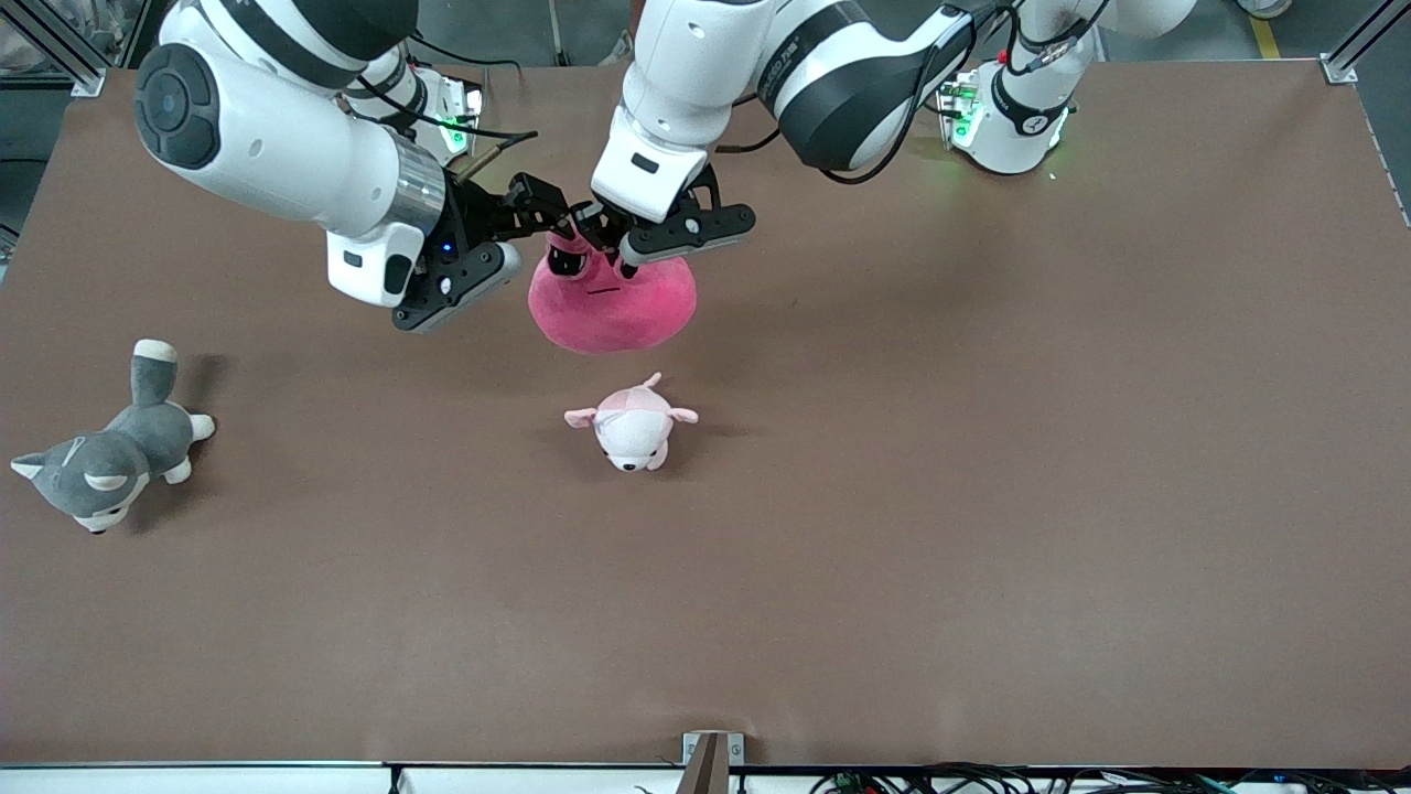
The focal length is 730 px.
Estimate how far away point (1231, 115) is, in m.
1.320
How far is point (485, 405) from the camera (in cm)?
114.5
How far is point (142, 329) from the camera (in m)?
1.196
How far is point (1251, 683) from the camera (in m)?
0.976
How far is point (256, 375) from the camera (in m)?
1.168
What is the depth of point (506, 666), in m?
1.007
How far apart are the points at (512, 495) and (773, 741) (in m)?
0.507
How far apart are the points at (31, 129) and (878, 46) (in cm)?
303.6
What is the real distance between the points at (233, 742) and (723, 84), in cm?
105.2
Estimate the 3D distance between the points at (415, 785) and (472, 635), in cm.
19.6
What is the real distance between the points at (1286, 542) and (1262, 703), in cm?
23.3
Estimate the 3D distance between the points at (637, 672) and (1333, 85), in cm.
161.4
